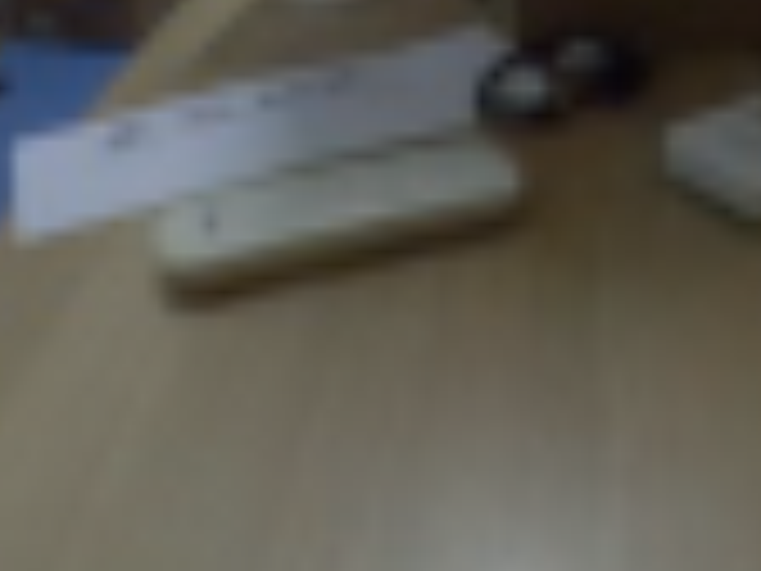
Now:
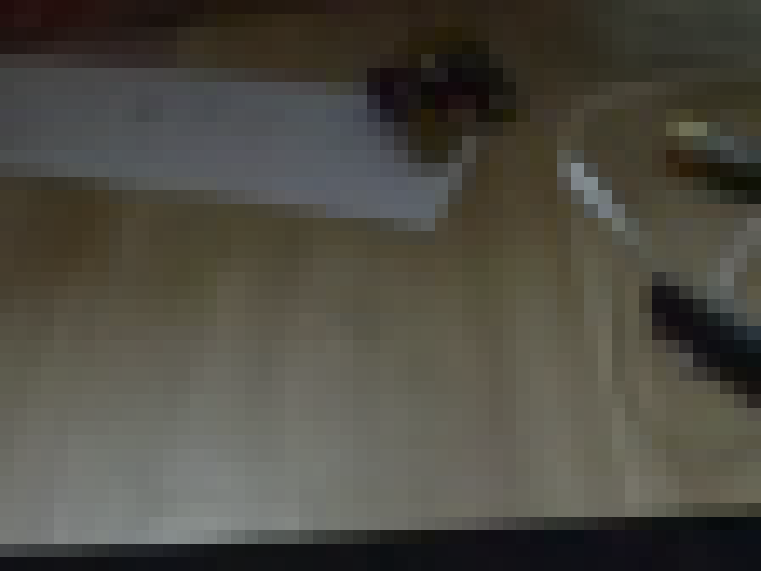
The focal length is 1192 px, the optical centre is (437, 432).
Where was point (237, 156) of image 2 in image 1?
out of view
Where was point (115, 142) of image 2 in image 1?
out of view
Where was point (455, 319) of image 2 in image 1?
out of view
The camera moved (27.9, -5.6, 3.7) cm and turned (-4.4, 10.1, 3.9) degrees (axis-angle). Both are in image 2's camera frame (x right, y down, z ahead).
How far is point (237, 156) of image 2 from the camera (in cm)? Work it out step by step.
In image 1: out of view, so can't triangulate
Depth by eye: about 37.9 cm
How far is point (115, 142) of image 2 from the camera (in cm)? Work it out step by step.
In image 1: out of view, so can't triangulate
Depth by eye: about 38.8 cm
